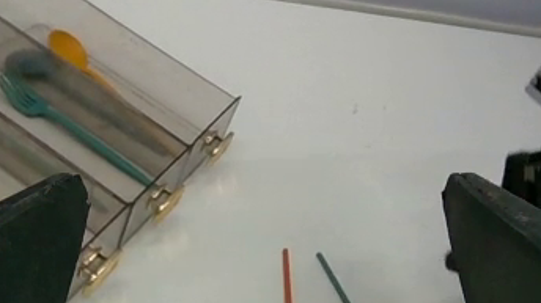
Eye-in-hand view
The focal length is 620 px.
How far forward until the jaws are level with the teal fork at <55, 118>? 26.0 cm.
